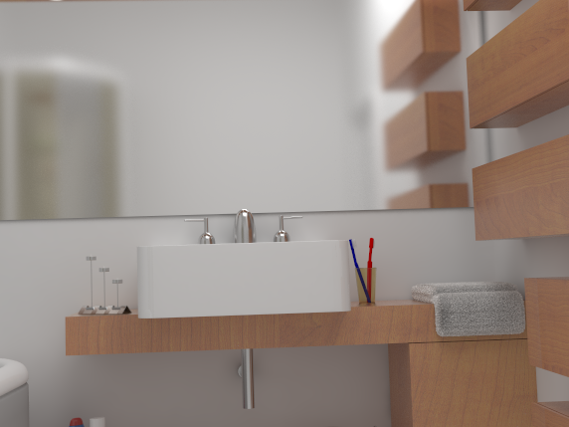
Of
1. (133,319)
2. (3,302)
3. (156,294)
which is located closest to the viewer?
(156,294)

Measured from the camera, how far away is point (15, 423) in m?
2.64

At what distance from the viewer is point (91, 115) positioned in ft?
10.5

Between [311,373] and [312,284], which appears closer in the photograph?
[312,284]

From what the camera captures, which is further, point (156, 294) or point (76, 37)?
point (76, 37)

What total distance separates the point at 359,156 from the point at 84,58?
1082 millimetres

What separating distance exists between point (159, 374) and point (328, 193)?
0.90m

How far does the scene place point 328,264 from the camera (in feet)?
8.90

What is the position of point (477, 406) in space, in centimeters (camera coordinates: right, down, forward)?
(63, 63, 292)

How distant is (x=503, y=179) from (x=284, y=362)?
1.07 metres

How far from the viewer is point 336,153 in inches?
129

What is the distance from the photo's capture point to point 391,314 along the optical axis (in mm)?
2910

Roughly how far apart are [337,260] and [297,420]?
80cm

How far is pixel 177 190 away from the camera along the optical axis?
3.22 meters

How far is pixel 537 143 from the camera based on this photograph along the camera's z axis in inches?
112

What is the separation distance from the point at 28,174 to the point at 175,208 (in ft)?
1.79

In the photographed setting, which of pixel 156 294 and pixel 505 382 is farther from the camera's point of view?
pixel 505 382

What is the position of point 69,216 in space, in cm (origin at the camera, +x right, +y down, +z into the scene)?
(-78, 1, 318)

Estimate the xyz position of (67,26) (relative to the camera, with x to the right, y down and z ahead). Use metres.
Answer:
(-0.80, -0.69, 3.22)

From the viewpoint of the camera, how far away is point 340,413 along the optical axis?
3.24 meters

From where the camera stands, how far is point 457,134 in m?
3.32

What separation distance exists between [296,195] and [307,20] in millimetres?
662

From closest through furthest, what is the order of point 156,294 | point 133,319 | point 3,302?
point 156,294
point 133,319
point 3,302
